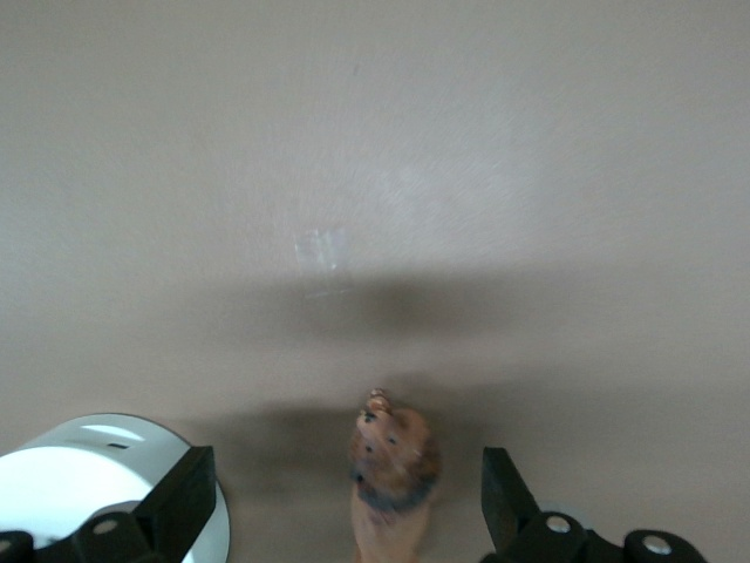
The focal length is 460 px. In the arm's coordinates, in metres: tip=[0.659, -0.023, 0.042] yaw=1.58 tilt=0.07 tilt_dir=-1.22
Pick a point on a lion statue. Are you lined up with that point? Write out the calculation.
Lion statue: at (393, 462)
Spot straight below the gripper: (352, 451)
Error right in the image ≈ 0.016 m
Error up in the image ≈ -0.002 m
Image right, in the arm's axes = (cos(yaw), sin(yaw)) = (cos(1.58), sin(1.58)) = (-0.009, 1.000)
Image up, in the arm's axes = (-sin(yaw), cos(yaw)) = (-1.000, -0.009)
Move = error right × image right + error up × image up = 0.016 × (-0.009, 1.000) + (-0.002) × (-1.000, -0.009) = (0.002, 0.016) m
Target = tip + move = (0.659, -0.023) + (0.002, 0.016) = (0.661, -0.007) m
Length of the move = √(0.002² + 0.016²) = 0.016 m
Lined up (within 0.02 m)? 0.016 < 0.02, so yes
